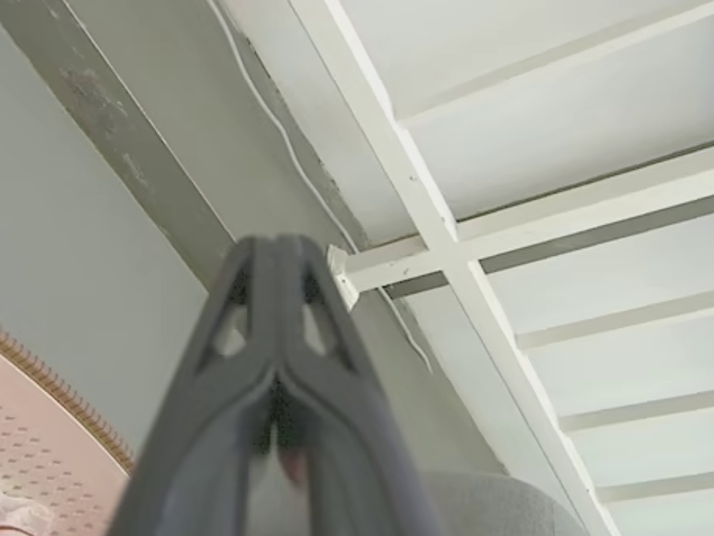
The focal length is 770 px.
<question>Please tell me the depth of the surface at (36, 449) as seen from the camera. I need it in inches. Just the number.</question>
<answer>19.6</answer>
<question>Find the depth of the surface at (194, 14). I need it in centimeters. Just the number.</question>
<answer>90.2</answer>
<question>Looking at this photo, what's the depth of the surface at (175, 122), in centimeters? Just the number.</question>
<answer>79.2</answer>
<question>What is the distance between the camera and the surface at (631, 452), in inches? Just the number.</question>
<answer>53.1</answer>
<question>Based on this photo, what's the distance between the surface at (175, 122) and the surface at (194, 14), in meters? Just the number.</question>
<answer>0.191</answer>
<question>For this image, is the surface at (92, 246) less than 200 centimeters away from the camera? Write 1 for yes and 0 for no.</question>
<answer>1</answer>
